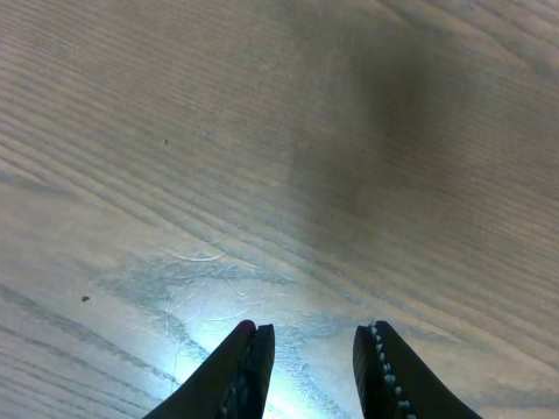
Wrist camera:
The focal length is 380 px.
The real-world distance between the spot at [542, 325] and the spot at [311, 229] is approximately 15 cm.
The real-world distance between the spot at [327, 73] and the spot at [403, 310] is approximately 15 cm.
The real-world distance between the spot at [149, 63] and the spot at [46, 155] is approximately 8 cm.
